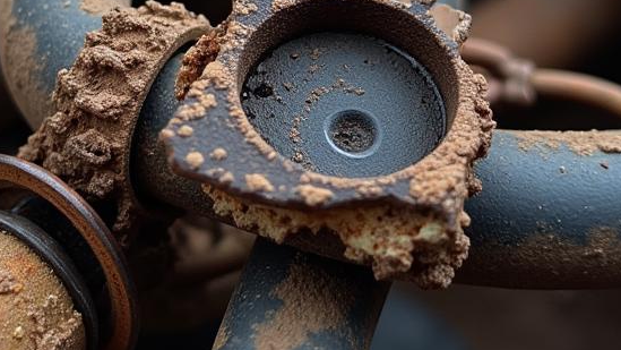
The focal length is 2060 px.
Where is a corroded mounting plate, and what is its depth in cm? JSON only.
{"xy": [286, 178], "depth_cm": 28.5}
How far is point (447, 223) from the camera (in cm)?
28.6
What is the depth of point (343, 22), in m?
0.31
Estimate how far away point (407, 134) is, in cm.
30.6
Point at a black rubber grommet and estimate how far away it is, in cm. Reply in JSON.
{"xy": [45, 255], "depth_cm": 30.4}
